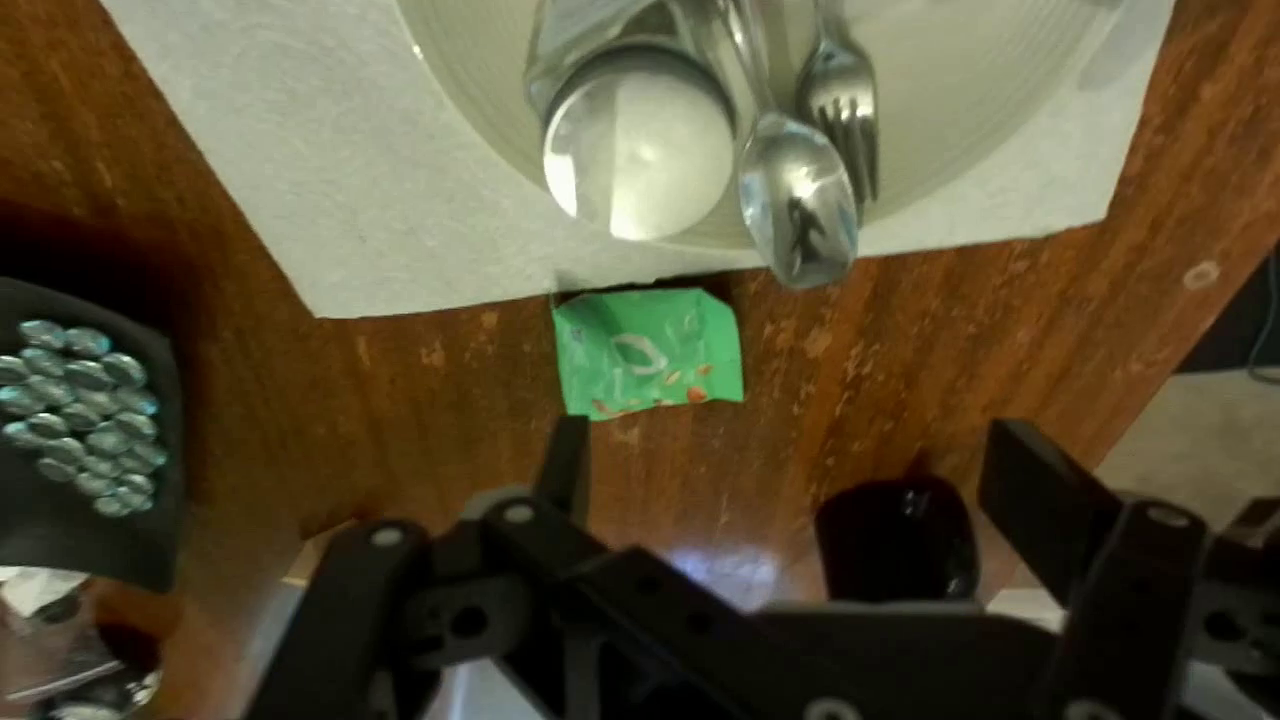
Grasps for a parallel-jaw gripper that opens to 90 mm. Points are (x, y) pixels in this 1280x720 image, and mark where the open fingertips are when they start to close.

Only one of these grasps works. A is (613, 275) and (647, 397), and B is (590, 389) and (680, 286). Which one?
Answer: A

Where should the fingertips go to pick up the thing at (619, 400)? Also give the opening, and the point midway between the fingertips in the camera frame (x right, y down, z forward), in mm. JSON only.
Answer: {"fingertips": [[553, 344], [745, 331]], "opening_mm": 90, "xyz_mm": [1, -12, 341]}

